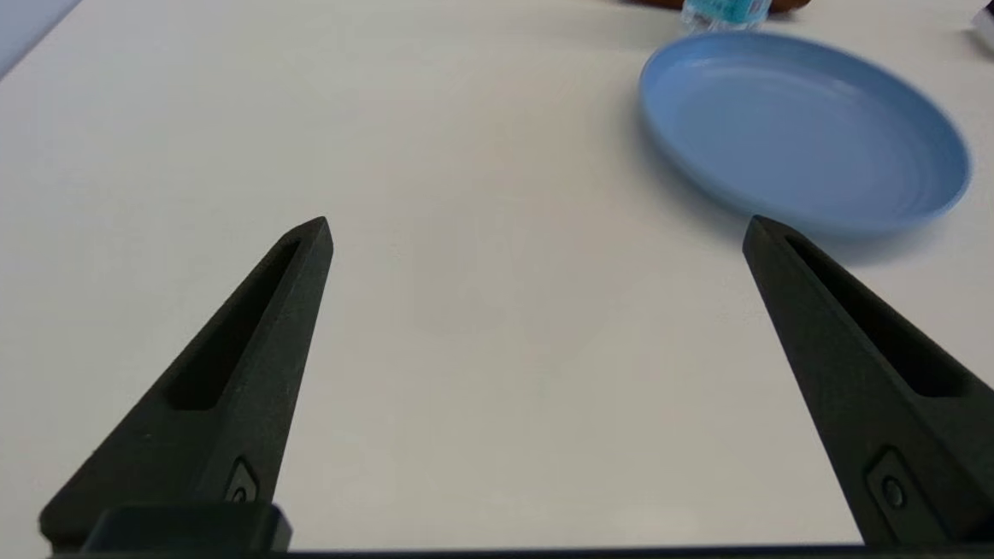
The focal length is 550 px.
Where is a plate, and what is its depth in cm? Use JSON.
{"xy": [805, 137], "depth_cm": 37.6}
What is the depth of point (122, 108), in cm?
35.6
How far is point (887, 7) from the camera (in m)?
0.52
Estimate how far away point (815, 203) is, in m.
0.33
